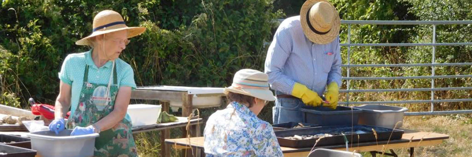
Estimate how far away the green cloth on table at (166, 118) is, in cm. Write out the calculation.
Edge pixels: (156, 121), (178, 119)
Real size ≈ 16.1 cm
Size in pixels = sqrt((178 - 156)^2 + (121 - 119)^2) = 22 px
Focal length ≈ 660 px
Distance = focal length * real size / size in pixels = 660 * 16.1 / 22 = 483.0 cm
